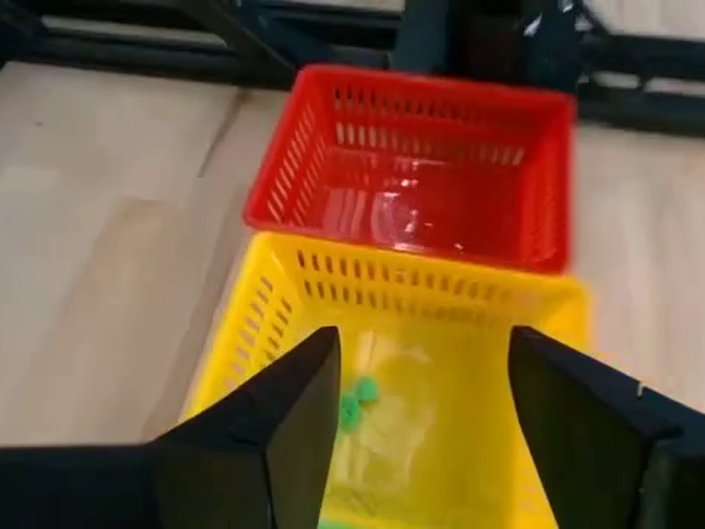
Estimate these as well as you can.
Tell me the sideways distance I'd have to cover to line up with the yellow tray at (392, 316). -> Left 0.007 m.
What is the depth gap between the gripper fingertips and the yellow tray at (392, 316), along the approach direction only? -> 0.134 m.
